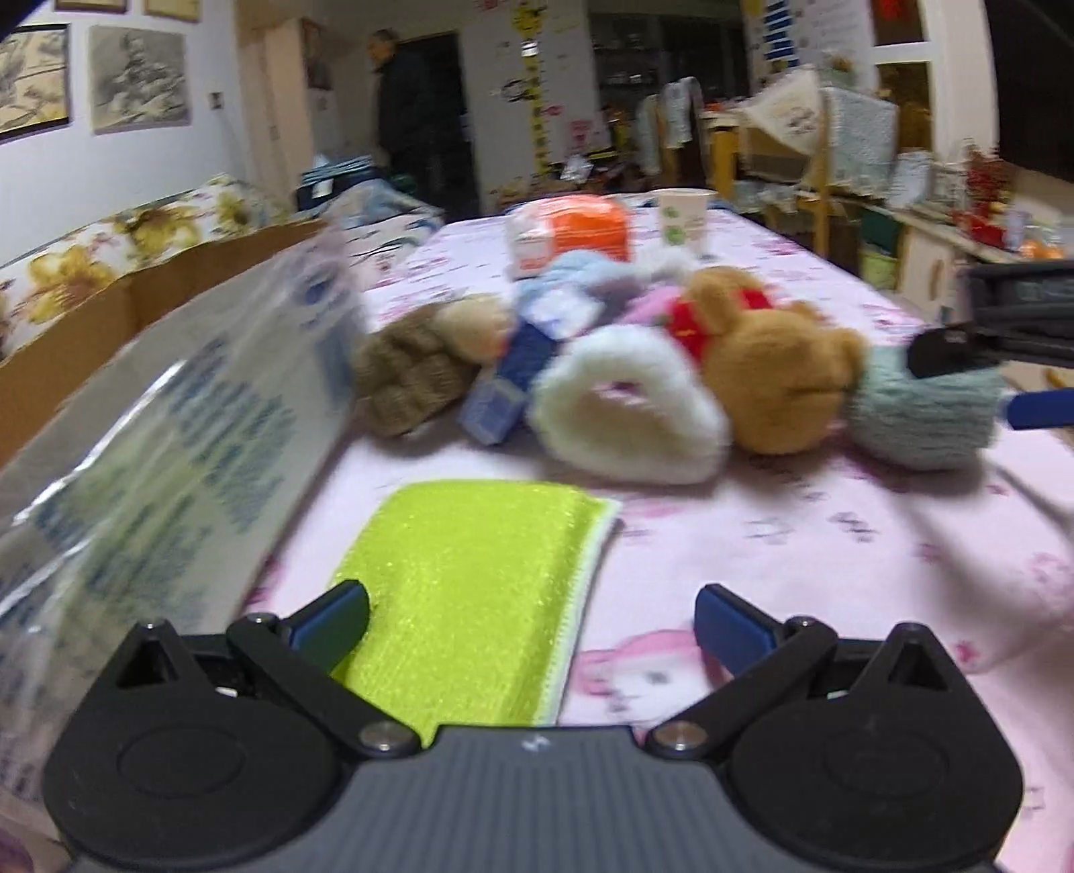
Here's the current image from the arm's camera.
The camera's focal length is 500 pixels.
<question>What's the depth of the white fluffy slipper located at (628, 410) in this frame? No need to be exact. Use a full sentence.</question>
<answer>Along the camera's viewing axis, the white fluffy slipper located at (628, 410) is 18 centimeters out.</answer>
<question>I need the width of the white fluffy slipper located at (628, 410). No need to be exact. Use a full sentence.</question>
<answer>From the image, the width of the white fluffy slipper located at (628, 410) is estimated at 7 centimeters.</answer>
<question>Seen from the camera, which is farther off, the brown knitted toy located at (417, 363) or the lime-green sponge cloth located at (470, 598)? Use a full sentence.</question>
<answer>Between the brown knitted toy located at (417, 363) and the lime-green sponge cloth located at (470, 598), the more distant from the lens is the brown knitted toy.</answer>
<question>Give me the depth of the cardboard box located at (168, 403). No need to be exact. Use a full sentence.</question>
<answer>Along the camera's viewing axis, the cardboard box located at (168, 403) is 12 centimeters out.</answer>
